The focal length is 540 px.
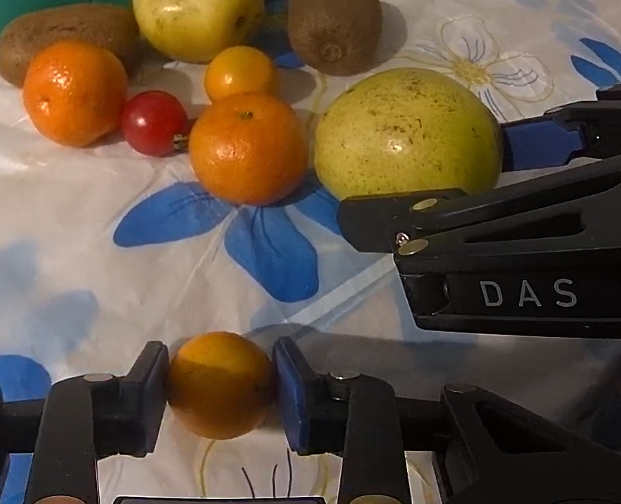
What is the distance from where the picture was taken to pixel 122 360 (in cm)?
16.3

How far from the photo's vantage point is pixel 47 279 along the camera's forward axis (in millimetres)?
175

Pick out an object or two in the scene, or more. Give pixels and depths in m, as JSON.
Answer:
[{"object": "small orange tomato", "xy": [219, 382], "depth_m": 0.129}]

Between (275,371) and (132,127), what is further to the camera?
(132,127)

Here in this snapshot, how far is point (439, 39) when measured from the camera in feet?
0.898

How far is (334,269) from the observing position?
19.0 centimetres

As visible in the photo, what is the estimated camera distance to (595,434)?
16.2 cm

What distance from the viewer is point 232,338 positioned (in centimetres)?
13.9

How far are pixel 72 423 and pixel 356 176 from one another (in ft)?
0.395

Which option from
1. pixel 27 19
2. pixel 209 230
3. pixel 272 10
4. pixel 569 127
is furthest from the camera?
pixel 272 10

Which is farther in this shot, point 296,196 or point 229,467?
point 296,196

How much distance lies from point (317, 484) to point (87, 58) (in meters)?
0.178

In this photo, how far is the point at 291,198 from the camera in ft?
0.676

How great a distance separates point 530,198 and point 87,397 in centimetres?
9.8

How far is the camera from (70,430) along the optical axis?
0.257 feet

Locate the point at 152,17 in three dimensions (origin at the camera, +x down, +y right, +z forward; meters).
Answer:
(-0.105, -0.068, 0.216)

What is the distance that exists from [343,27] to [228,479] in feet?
0.624

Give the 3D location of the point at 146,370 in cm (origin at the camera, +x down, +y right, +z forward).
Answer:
(2.8, -3.7, 11.8)
